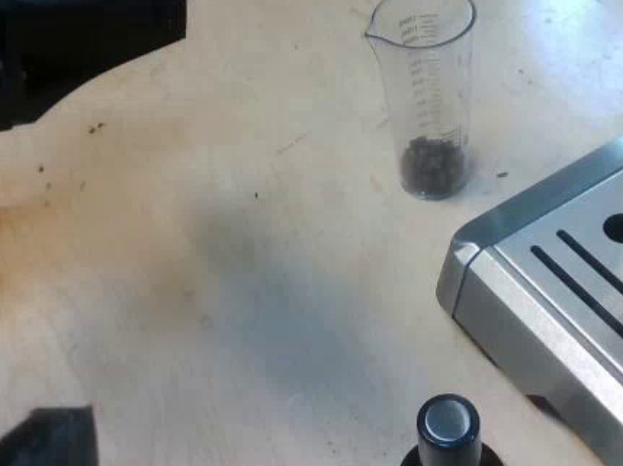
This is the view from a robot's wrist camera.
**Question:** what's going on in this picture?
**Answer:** it's a close view of a pale, speckled tabletop with a few objects on it, and dark gripper parts showing at the left edge.

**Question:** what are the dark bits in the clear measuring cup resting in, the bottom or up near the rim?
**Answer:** they're sitting at the bottom of the cup.

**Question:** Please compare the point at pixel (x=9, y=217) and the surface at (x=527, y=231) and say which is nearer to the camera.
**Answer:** I'd say the surface at (x=527, y=231).

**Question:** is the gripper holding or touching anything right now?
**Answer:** nothing that i can see

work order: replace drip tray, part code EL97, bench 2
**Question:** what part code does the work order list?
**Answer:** the part code is EL97.

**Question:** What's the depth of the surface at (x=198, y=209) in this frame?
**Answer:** That's 21.1 inches.

